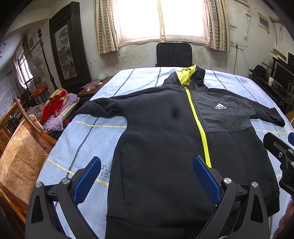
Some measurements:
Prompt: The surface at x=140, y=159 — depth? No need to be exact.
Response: 20 cm

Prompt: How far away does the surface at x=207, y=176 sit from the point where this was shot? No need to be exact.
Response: 8 cm

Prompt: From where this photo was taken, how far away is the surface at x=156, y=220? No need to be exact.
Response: 12 cm

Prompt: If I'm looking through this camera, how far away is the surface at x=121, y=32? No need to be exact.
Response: 107 cm

